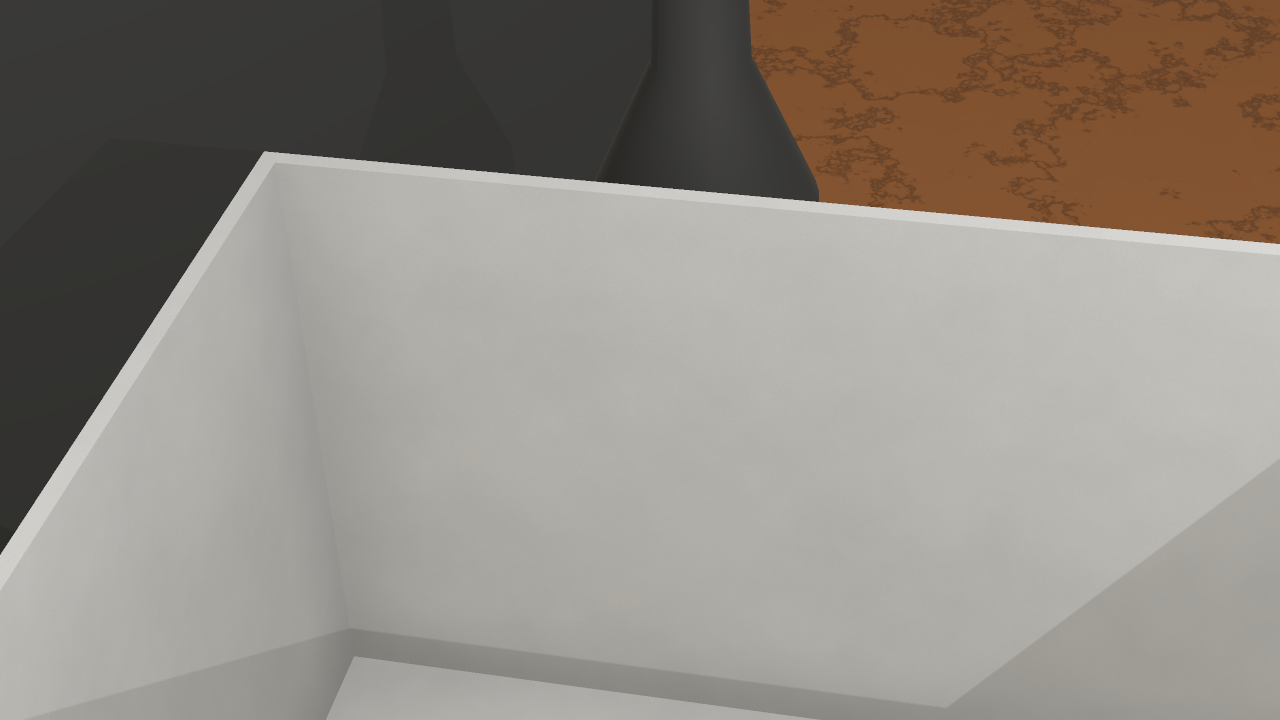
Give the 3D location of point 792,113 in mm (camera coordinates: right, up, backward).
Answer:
(187, 303, -2671)

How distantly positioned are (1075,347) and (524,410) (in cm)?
18.2

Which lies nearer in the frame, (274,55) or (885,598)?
(885,598)

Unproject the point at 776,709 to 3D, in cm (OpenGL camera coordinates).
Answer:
(4.9, -12.5, -77.8)

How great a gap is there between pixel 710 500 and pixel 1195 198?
1888 mm

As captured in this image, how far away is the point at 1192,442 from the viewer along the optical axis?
26.23 inches

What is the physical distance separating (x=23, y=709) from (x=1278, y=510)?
37.8 cm

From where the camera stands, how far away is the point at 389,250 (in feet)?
2.257

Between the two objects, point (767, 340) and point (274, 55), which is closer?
point (767, 340)

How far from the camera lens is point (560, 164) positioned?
46.71 inches

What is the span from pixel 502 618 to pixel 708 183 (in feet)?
0.630

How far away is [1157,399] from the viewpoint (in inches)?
25.96

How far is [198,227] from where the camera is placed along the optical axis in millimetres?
1089

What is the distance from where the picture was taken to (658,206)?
25.81 inches

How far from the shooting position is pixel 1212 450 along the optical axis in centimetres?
66.6

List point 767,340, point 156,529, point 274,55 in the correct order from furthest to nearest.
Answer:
point 274,55 → point 767,340 → point 156,529

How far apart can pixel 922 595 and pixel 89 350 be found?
1.734ft

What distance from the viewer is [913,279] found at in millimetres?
652

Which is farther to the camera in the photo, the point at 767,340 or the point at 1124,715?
the point at 1124,715

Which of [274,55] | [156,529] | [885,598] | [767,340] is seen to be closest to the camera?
[156,529]

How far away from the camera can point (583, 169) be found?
1.197m

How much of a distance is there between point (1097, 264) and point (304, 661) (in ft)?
1.008

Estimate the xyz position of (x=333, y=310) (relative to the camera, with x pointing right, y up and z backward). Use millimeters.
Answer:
(-100, 16, -708)
